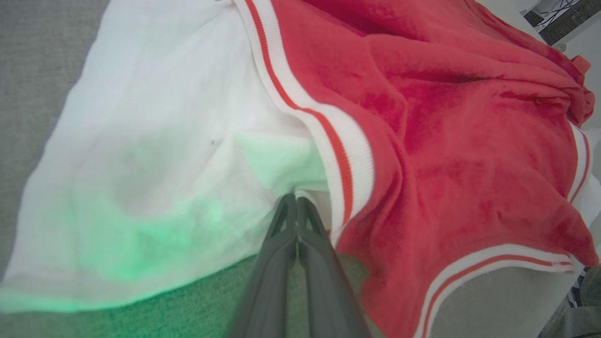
The surface at 79,32 lies at roughly 9.7 cm from the camera.
Measured from the camera, the surface at 194,320 is 8.6 cm away.
The estimated distance from the surface at 194,320 to the surface at 79,32 is 13.6 cm.
The distance from the camera to the surface at 156,309 is 8.5 cm.
